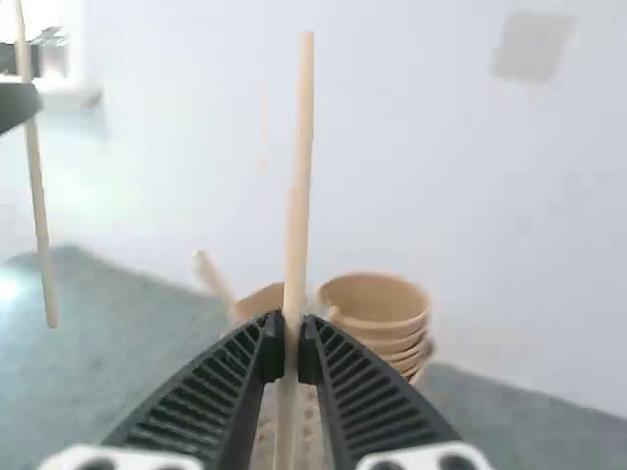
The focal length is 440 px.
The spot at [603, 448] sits 425 mm from the camera.
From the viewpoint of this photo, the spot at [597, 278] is 450 mm away.
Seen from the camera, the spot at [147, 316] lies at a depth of 589 mm.
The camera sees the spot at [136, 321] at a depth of 578 mm.
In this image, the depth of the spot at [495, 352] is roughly 522 mm.
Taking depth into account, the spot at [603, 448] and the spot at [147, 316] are 532 mm apart.
